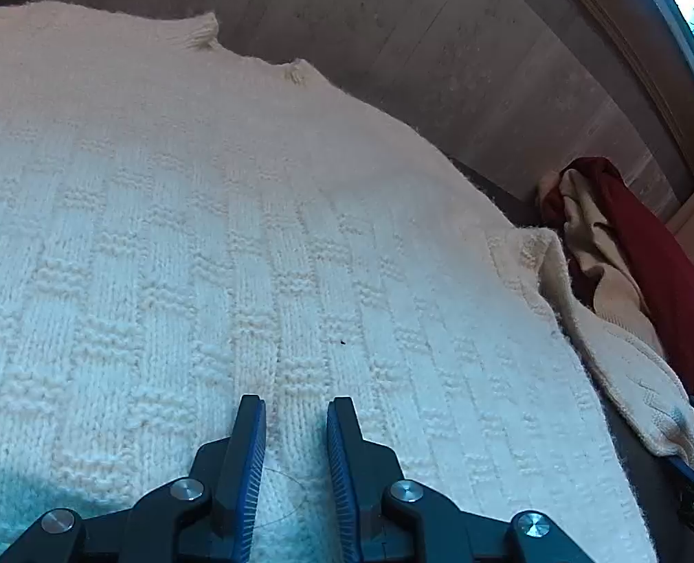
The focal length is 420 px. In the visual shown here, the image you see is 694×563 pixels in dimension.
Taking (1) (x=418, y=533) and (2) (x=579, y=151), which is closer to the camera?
(1) (x=418, y=533)

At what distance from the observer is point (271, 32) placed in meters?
0.424

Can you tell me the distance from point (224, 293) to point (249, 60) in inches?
10.46

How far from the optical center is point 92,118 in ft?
0.527

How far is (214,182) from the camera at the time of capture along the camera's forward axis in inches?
6.95

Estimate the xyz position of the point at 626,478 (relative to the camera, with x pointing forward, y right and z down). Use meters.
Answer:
(0.175, 0.155, 0.104)

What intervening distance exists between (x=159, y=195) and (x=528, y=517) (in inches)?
6.24

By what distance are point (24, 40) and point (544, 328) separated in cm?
37.6

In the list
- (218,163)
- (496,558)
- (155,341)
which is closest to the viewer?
(496,558)

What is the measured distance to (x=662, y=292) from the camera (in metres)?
0.418

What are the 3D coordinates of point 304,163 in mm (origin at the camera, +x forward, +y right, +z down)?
(233, -23, -67)

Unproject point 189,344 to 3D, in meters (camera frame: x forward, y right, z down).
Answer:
(0.117, -0.046, 0.018)

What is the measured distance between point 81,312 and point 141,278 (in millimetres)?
25

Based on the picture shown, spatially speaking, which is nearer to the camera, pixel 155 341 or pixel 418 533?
pixel 418 533

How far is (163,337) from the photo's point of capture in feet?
0.372

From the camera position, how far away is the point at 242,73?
0.290m

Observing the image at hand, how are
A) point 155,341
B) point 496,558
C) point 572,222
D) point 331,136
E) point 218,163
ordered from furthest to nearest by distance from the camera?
point 572,222 > point 331,136 > point 218,163 > point 155,341 > point 496,558

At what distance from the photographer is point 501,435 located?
15.3 centimetres

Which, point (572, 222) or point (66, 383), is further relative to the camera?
point (572, 222)

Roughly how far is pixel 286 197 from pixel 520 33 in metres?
0.483

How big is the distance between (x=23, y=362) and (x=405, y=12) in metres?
0.517

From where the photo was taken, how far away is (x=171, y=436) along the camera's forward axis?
96 mm

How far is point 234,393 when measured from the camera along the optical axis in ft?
0.380
